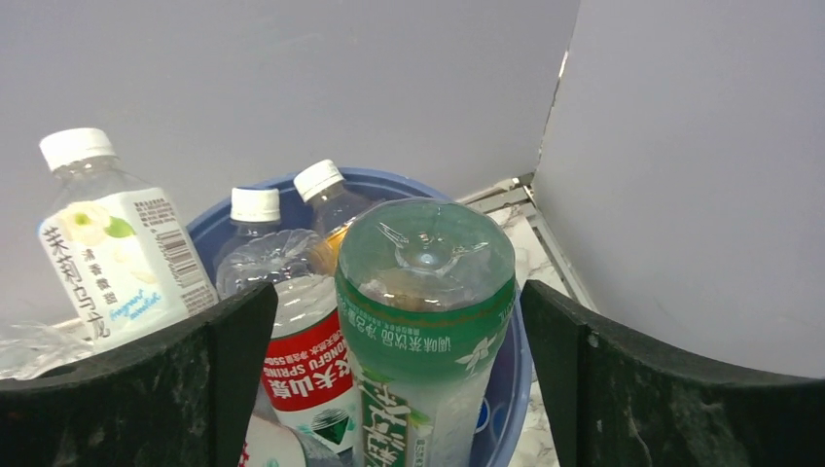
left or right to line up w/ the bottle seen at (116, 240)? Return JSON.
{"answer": "left"}
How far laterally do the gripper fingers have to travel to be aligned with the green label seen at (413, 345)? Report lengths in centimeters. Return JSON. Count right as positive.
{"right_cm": 0.6}
